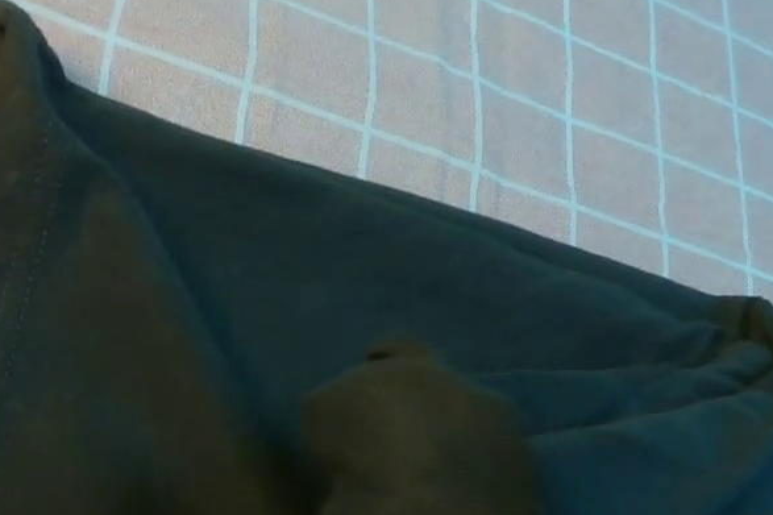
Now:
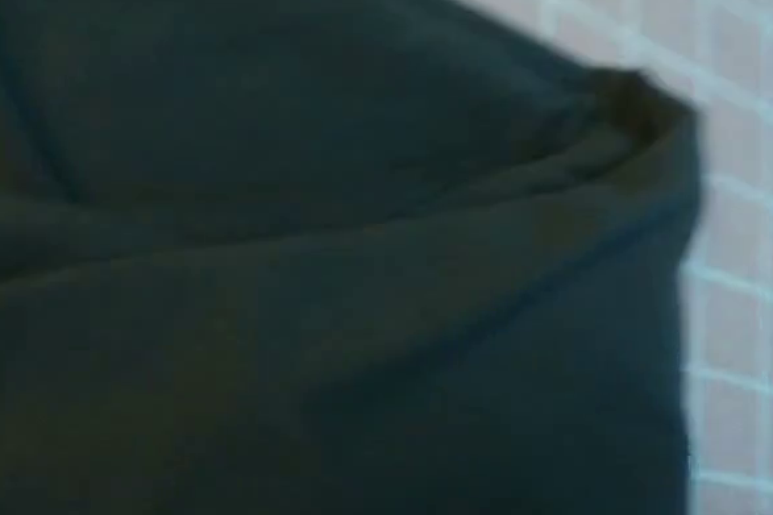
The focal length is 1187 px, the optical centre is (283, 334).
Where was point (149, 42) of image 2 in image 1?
[318, 309]
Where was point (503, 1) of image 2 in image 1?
[621, 250]
